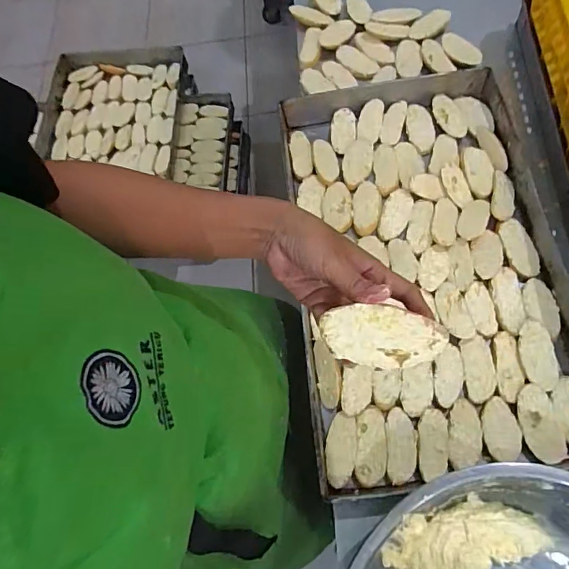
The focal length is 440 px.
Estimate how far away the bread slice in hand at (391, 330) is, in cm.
30.7
